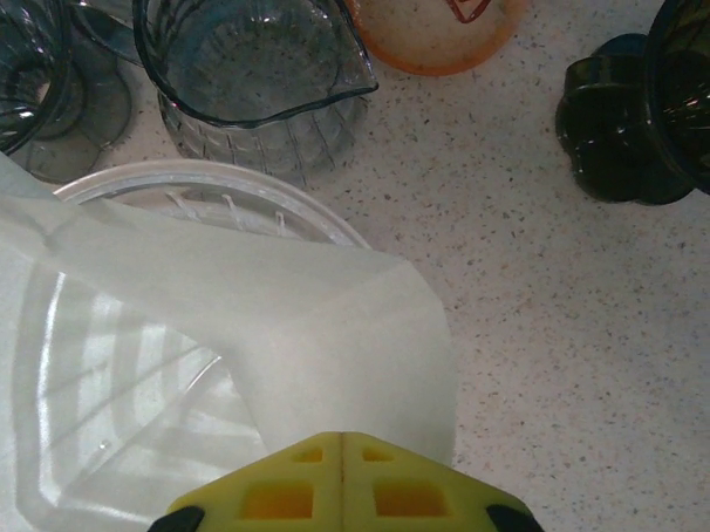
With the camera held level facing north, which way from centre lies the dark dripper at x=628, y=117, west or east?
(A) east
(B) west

A

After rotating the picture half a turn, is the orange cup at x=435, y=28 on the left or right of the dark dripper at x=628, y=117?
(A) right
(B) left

A

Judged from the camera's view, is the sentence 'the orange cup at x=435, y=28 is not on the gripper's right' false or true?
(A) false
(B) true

A

